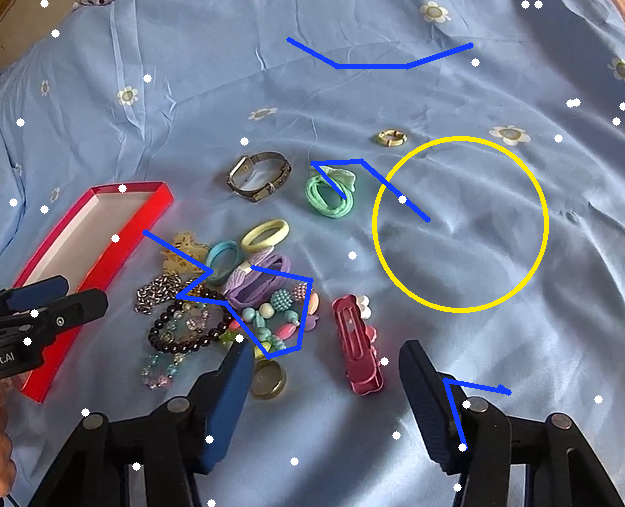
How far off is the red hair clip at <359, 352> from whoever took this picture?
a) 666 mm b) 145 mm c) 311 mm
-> b)
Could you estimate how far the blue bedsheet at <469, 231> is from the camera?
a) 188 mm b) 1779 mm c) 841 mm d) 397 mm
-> a)
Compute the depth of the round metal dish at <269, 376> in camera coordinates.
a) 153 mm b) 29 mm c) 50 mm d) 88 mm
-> a)
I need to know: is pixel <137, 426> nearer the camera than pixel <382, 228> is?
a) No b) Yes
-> b)
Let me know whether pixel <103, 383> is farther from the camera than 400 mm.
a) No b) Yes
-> a)
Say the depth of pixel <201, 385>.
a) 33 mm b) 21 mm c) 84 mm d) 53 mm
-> c)
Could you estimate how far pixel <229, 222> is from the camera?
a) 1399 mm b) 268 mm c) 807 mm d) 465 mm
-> b)
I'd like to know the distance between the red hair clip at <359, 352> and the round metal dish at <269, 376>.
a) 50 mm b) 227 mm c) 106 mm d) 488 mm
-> a)
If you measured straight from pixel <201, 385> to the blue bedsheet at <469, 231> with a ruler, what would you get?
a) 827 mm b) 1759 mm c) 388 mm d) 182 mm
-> d)
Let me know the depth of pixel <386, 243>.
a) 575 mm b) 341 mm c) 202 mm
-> c)
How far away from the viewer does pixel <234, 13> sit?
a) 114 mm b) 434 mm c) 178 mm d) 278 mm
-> b)
